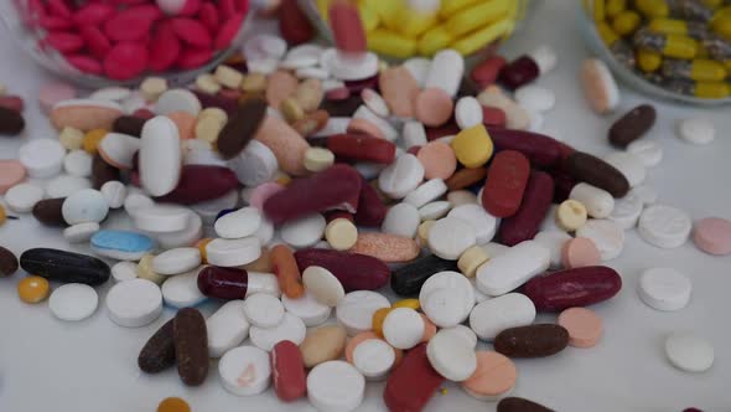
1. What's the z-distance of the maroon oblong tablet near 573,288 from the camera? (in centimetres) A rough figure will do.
23
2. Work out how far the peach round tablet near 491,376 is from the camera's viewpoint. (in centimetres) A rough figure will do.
21
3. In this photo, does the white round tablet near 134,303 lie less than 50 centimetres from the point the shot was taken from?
Yes.
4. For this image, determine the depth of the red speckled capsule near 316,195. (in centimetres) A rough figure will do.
23
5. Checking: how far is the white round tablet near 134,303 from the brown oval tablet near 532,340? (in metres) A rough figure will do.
0.07
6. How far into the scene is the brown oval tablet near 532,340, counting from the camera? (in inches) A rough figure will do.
9
